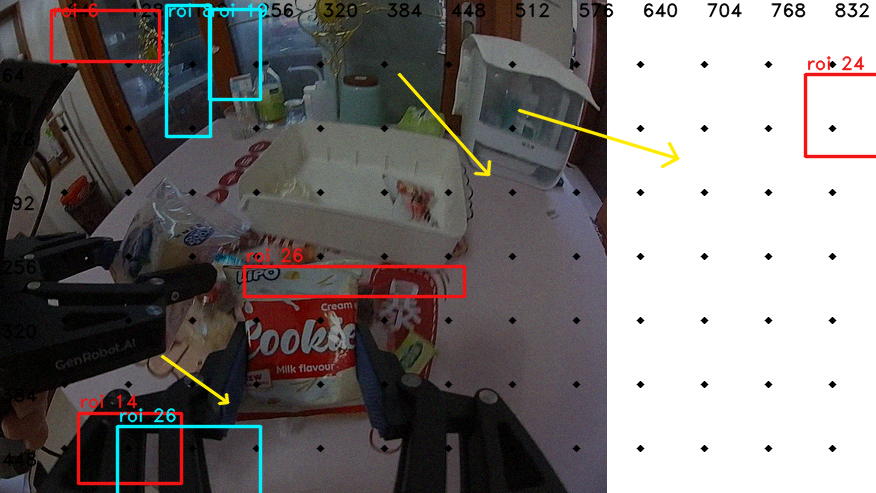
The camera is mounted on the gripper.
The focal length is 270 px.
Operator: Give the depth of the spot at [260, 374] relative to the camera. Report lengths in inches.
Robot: Approximately 4.0 inches.
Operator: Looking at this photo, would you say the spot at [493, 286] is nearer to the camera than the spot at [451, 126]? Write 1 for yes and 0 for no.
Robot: 1
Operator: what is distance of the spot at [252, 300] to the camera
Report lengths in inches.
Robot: Approximately 4.4 inches.
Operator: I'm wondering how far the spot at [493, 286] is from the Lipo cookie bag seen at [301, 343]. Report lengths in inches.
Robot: Approximately 13.2 inches.
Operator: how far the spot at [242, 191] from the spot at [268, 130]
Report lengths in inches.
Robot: Approximately 15.1 inches.
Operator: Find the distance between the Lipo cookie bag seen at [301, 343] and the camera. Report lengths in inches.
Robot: Approximately 4.2 inches.
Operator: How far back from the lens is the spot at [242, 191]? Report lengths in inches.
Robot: Approximately 15.2 inches.
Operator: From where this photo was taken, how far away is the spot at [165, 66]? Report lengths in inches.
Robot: Approximately 29.7 inches.
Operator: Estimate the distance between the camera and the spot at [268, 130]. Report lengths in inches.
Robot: Approximately 27.0 inches.
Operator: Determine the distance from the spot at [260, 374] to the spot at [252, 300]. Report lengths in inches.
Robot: Approximately 1.3 inches.
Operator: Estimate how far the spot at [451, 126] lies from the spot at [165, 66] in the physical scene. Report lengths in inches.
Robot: Approximately 39.5 inches.
